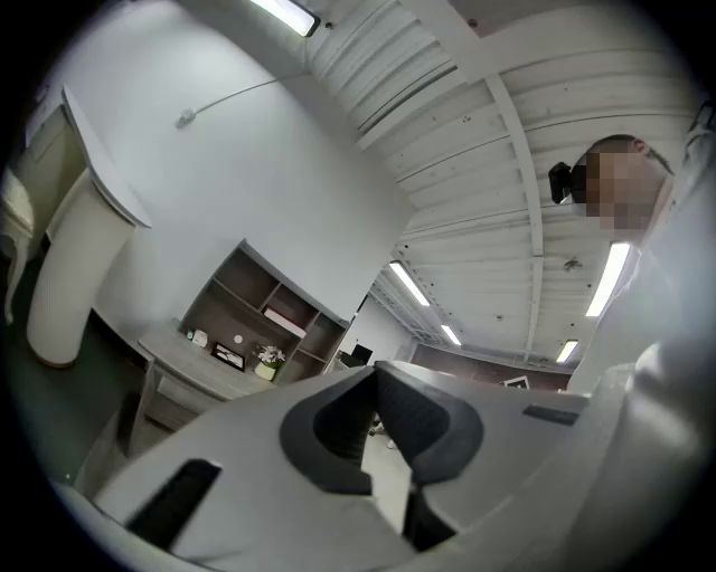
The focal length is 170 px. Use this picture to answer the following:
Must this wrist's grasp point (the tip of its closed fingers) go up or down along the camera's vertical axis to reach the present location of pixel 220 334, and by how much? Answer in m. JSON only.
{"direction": "down", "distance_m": 0.248}

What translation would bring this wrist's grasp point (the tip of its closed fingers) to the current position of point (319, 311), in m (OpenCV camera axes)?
(-0.326, 0.146, 1.007)

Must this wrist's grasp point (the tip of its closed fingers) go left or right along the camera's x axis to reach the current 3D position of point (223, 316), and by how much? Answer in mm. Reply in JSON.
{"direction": "left", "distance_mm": 817}

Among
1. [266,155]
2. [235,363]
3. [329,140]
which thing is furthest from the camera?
[329,140]

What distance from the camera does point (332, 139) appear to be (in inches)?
47.83

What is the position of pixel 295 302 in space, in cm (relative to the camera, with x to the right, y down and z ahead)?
(-47.2, 13.6, 108.1)

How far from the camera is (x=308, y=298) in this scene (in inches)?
43.66

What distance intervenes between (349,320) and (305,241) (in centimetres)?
70.1

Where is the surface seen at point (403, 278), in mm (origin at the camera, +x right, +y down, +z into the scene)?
(572, -51, 2550)

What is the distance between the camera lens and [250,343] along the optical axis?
0.866 meters

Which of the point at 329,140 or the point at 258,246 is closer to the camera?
the point at 258,246

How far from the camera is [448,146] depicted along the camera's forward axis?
1.154 m

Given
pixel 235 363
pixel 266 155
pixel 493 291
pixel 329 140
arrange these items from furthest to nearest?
pixel 493 291
pixel 329 140
pixel 266 155
pixel 235 363

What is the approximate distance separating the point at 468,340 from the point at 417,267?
2.927m

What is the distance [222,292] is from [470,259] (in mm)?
2589

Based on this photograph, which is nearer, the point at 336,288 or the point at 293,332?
the point at 293,332

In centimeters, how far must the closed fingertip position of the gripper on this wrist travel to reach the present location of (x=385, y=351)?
522.8

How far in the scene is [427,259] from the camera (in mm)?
2522

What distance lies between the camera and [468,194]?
142.3 cm

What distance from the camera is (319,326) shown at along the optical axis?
117.2 centimetres

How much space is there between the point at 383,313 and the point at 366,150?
13.395 feet

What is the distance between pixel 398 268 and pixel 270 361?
198.2cm

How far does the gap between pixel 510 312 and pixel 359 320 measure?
10.996 ft

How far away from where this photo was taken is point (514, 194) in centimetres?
114.4

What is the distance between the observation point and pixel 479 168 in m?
1.156

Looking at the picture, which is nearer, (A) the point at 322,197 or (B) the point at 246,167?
(B) the point at 246,167

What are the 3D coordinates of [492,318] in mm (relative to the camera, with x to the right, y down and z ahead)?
(2448, 718, 2778)
